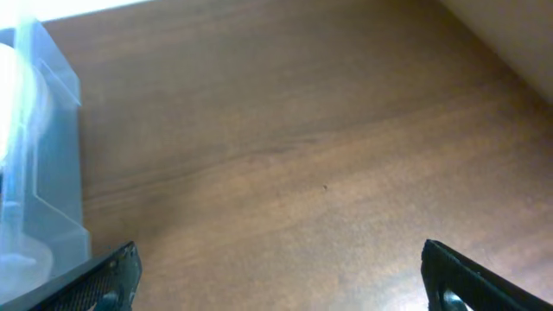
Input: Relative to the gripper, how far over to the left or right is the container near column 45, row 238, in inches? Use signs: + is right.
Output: -8.3
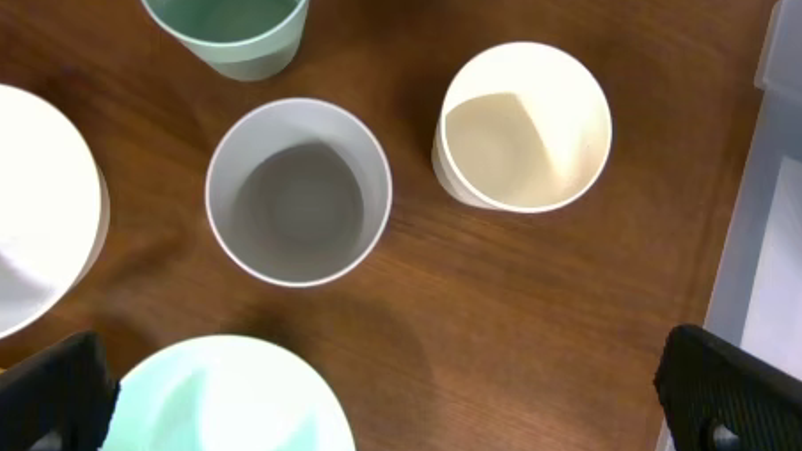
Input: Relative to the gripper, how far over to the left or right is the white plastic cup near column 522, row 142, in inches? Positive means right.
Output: +3.0
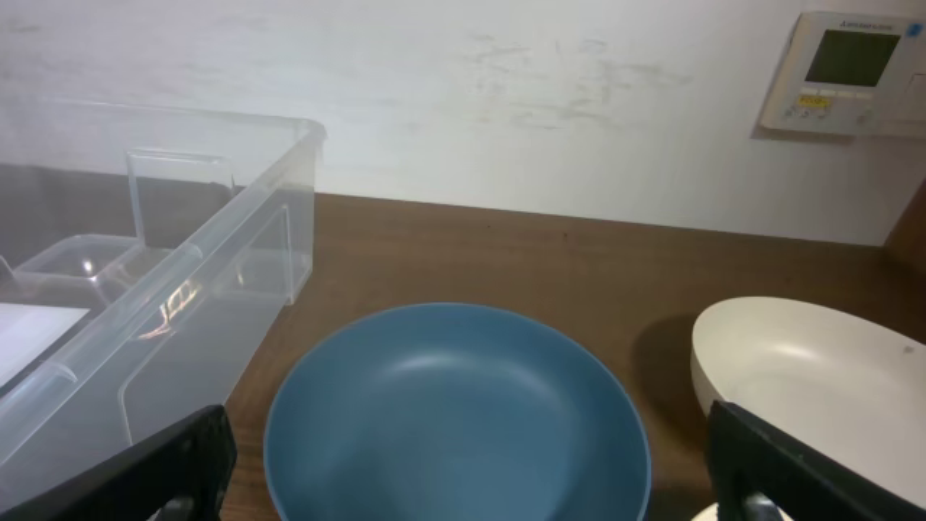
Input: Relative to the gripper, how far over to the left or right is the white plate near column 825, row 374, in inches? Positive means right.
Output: +11.7
